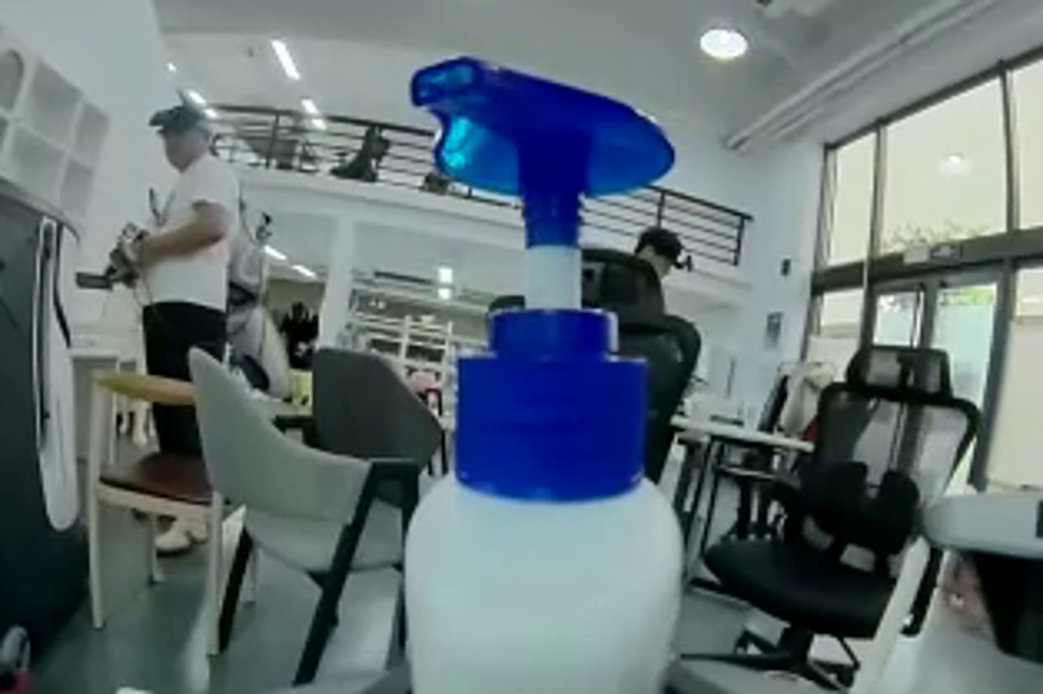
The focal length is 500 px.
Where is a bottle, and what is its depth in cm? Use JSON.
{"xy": [543, 559], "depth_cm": 6.2}
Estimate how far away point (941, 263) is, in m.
3.737
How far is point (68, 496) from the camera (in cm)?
101.7
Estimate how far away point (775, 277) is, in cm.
568.9
